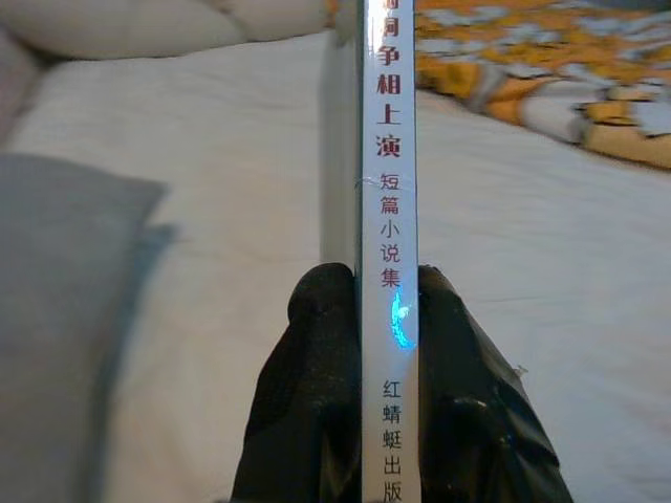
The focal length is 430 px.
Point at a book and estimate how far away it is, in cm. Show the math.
Location: (390, 158)
Edges: (361, 251), (417, 251)
Size in the image = 417 - 361 = 56 px
Real size ~ 1.0 cm
Distance from the camera = focal length * real size / size in the image = 430 * 1.0 / 56 = 7.7 cm
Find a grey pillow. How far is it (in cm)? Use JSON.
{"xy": [64, 313], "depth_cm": 25.5}
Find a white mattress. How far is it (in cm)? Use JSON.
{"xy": [230, 189], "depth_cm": 54.2}
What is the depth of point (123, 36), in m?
0.96
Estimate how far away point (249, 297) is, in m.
0.39
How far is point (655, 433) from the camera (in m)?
0.32
